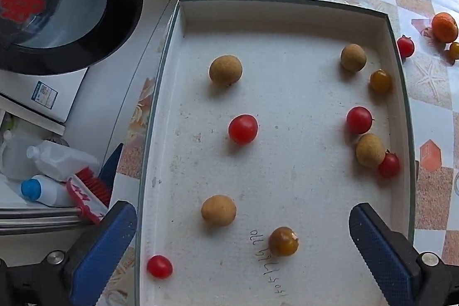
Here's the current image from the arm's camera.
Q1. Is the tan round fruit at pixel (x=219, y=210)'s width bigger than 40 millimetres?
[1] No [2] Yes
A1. 1

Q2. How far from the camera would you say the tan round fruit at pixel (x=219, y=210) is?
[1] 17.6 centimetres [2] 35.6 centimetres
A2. 1

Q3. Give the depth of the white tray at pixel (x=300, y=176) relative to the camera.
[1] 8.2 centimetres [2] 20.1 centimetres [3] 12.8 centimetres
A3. 2

